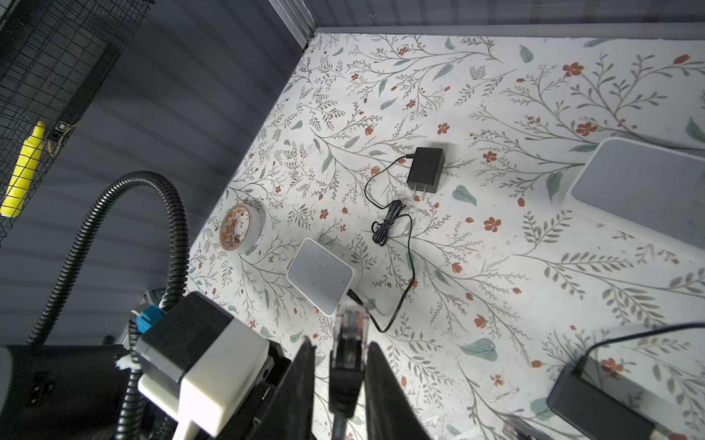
(1) In the picture, is the tape roll further left or further right than the black adapter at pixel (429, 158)?
Solution: left
(2) is the tape roll farther from the camera than the black adapter or closer? one word please
Solution: farther
(3) Quick one: the black adapter wider than 0.07 m? (yes/no)
Solution: no
